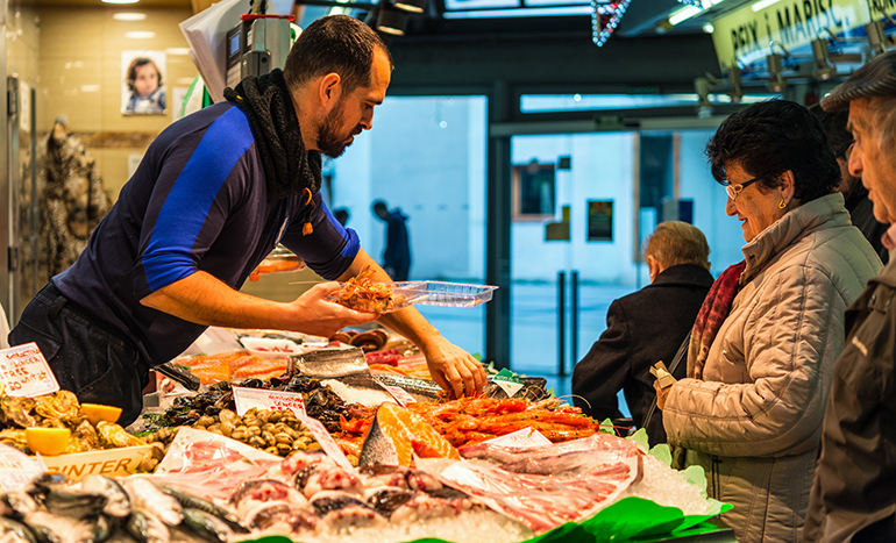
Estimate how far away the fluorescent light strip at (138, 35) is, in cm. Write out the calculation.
Opposite edges: (124, 34), (155, 34)
Real size ≈ 23.4 cm
Size in the image = 155 − 124 = 31 px
Focal length ≈ 750 px
Distance from the camera = focal length × real size ÷ size in the image = 750 × 23.4 ÷ 31 = 566.1 cm
